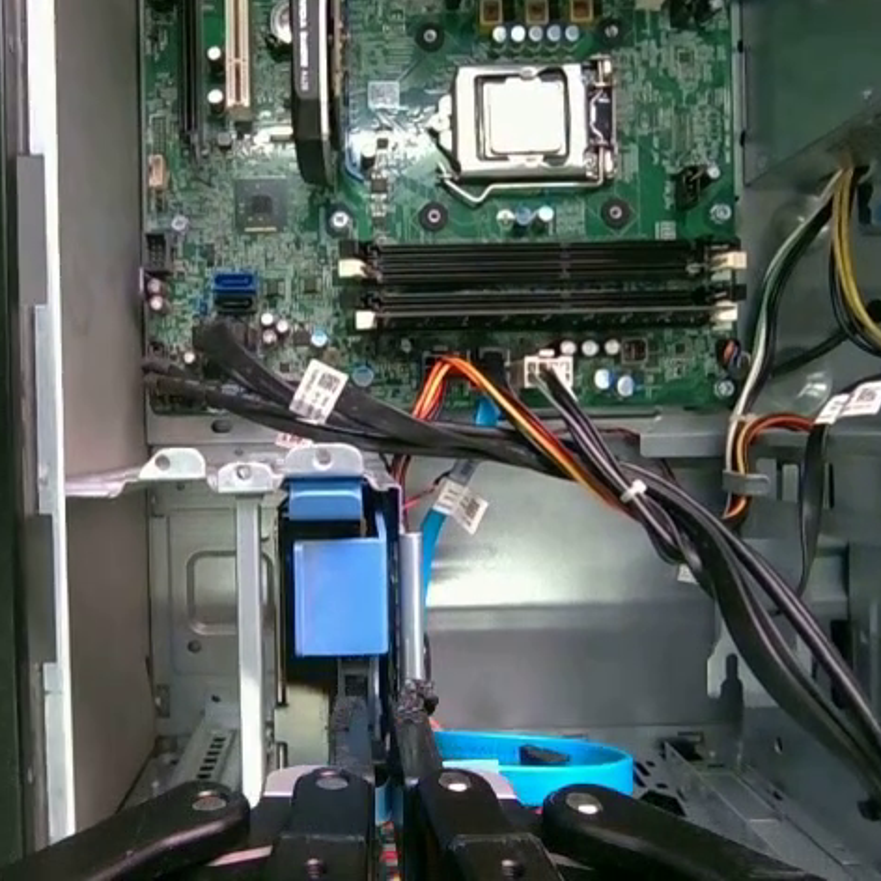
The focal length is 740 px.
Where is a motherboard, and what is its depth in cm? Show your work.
Location: (402, 176)
Endpoints: (144, 197), (734, 197)
Apparent size = 734 - 144 = 590 px
True size ~ 24.5 cm
Depth = focal length * true size / apparent size = 740 * 24.5 / 590 = 30.7 cm
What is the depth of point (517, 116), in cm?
30.1
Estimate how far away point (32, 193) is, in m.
0.155
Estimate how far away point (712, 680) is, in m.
0.264
